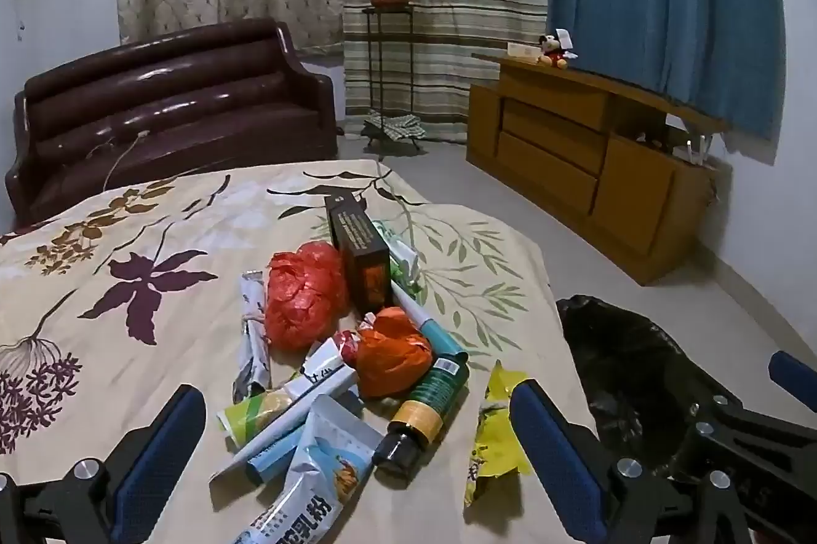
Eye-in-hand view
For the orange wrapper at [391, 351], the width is 41 millimeters.
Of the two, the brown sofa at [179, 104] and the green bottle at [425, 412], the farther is the brown sofa.
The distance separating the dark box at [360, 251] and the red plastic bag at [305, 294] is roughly 41 millimeters.
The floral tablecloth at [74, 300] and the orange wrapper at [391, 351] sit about 290 millimeters from each other.
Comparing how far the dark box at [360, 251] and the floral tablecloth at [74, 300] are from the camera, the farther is the floral tablecloth.
